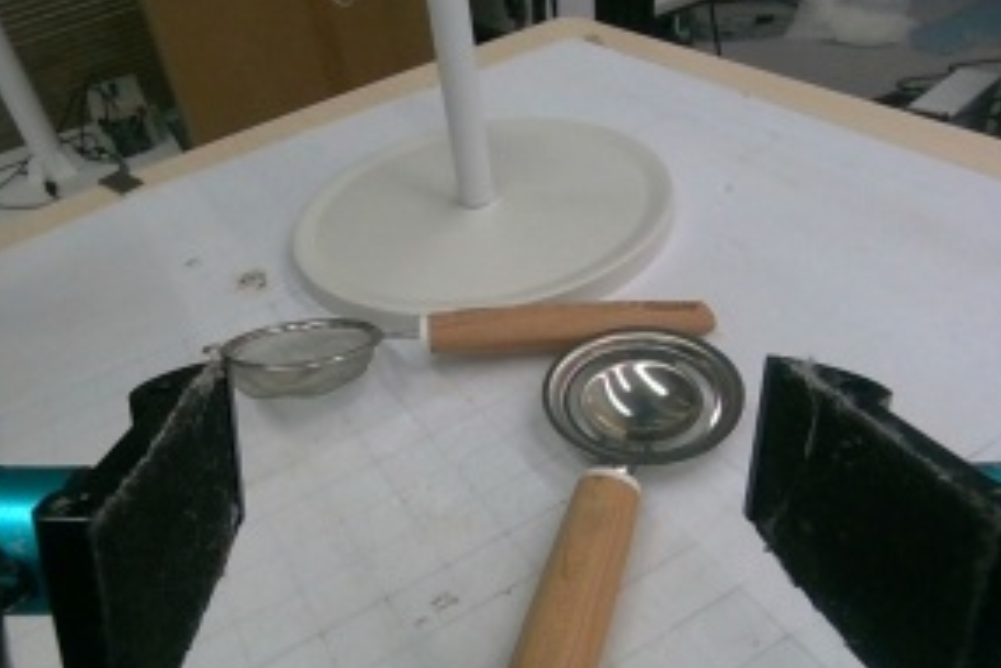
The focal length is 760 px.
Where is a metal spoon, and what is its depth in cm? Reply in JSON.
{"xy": [645, 393], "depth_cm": 28.2}
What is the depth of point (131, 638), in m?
0.069
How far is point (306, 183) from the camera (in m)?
0.506
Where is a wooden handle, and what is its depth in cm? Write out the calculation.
Location: (558, 652)
Endpoints: (525, 626), (598, 648)
Apparent span = sqrt((598 - 525)^2 + (648 - 626)^2) = 76 px
Actual span: about 2.1 cm
Distance = focal length * actual span / apparent span = 760 * 2.1 / 76 = 21.0 cm
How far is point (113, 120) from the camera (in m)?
2.145
